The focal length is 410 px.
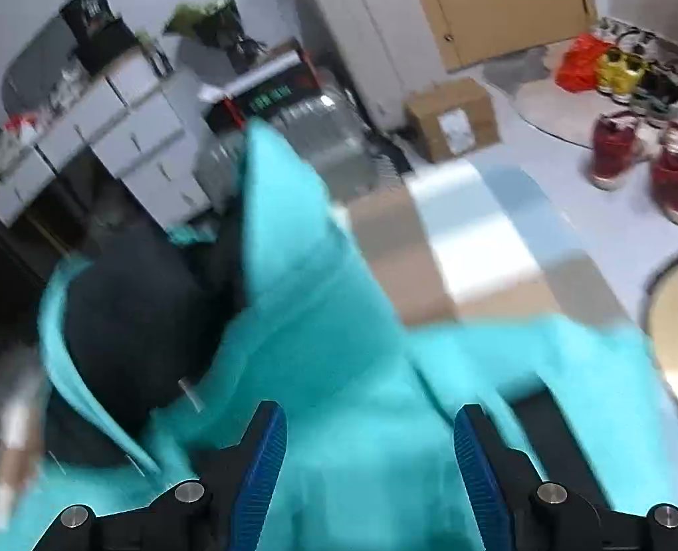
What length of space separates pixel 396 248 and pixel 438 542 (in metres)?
0.231

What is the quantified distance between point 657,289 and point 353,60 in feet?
3.263

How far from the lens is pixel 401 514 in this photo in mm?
154

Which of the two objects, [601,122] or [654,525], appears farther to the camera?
[601,122]

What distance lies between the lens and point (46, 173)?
114.7 centimetres

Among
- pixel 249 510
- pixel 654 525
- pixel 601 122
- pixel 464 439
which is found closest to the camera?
pixel 654 525

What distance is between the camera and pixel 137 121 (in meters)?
1.129

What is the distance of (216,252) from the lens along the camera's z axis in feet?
0.648

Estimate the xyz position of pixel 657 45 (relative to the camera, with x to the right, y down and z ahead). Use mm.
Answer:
(1068, -836, 930)

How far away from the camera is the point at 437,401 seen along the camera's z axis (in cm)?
18.5

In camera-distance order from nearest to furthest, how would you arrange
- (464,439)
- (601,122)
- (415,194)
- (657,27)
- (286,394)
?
(464,439) < (286,394) < (415,194) < (601,122) < (657,27)

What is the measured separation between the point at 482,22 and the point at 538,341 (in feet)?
5.504

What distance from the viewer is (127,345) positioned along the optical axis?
20.8 centimetres

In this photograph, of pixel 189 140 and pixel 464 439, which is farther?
pixel 189 140

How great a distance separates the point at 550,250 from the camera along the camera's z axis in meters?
0.262

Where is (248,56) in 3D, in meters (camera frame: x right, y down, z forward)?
(-0.331, -0.775, 1.277)

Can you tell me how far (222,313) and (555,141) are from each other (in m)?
1.075

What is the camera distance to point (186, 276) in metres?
0.200

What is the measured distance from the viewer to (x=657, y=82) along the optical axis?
0.837 metres

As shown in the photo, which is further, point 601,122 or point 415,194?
point 601,122

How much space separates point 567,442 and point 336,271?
12.6 cm

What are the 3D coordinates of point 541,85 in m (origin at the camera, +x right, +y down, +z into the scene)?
(0.688, -0.681, 1.198)

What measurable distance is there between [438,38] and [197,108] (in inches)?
37.91
